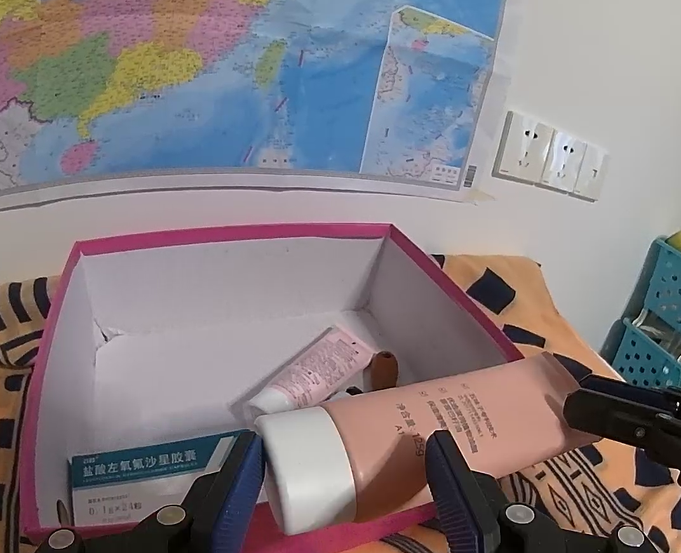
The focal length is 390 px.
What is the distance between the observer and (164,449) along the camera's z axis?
7.59 inches

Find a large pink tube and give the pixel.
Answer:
(438, 421)

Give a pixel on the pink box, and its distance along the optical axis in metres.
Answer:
(231, 236), 0.320 metres

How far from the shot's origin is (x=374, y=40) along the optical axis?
0.325 meters

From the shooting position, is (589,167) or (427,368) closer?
(427,368)

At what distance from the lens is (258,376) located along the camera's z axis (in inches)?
12.53

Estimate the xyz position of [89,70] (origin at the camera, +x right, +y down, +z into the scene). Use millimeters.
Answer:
(-207, -184, 247)

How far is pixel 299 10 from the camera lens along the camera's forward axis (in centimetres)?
28.9

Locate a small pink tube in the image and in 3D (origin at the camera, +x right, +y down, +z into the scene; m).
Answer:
[320,369], at (-0.016, 0.073, 0.302)

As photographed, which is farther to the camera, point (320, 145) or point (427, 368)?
point (320, 145)

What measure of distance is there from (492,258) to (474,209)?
0.244 ft

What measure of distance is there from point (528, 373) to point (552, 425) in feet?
0.090

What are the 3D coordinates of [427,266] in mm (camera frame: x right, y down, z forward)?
(73, -10, 329)

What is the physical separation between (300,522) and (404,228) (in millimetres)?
379

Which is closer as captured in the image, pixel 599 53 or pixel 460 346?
pixel 460 346

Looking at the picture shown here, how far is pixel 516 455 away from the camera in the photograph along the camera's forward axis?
0.131m

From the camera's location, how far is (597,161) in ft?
1.617

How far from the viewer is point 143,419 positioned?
0.257 metres

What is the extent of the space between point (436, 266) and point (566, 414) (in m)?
0.188

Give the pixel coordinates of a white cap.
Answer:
(307, 471)

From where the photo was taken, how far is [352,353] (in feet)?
1.117

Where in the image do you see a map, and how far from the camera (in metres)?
(155, 52), 0.265 metres
